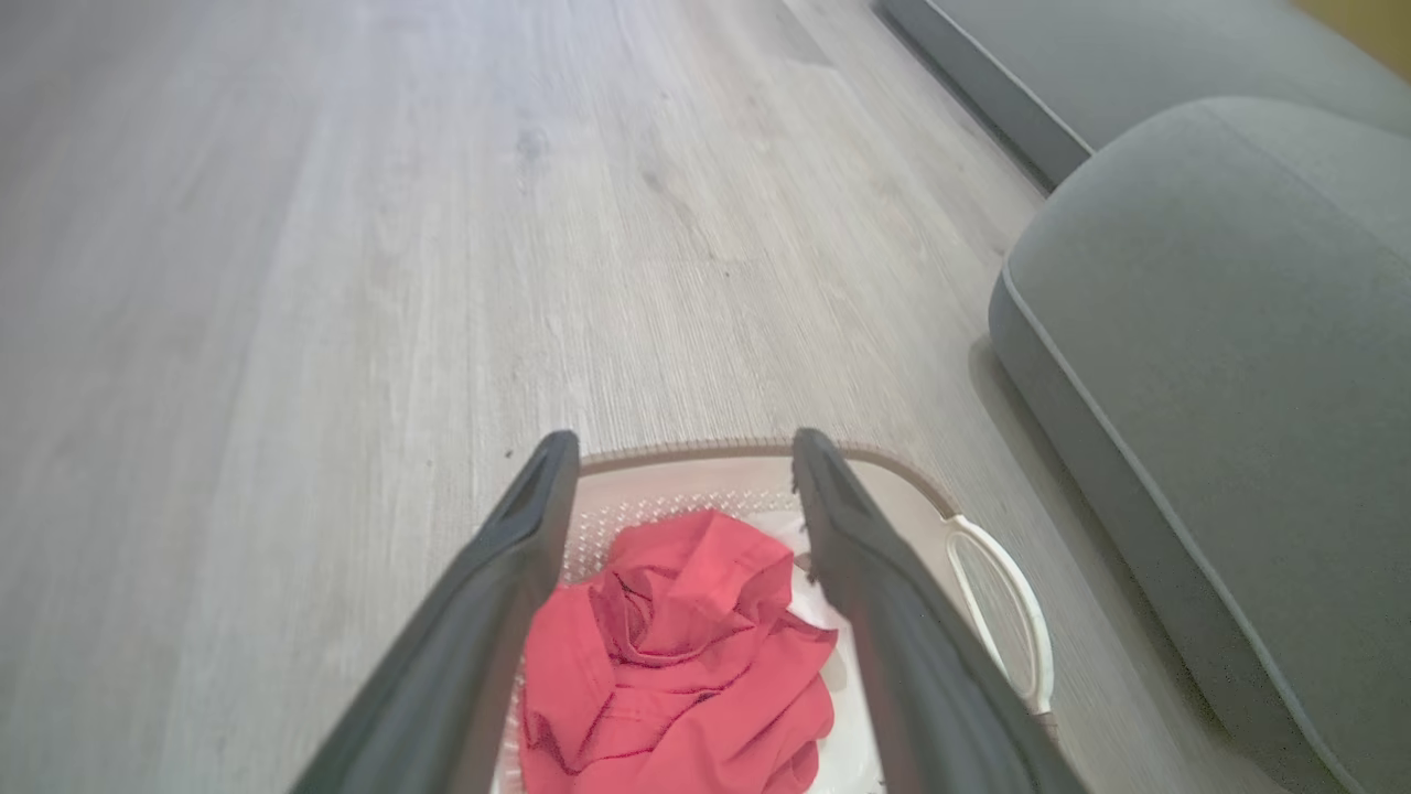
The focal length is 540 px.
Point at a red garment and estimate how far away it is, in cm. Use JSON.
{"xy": [678, 704], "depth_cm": 33.6}
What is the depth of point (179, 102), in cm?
64.5
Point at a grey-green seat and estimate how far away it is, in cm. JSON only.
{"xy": [1203, 304], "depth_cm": 42.4}
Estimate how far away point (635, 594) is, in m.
0.37
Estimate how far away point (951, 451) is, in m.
0.60
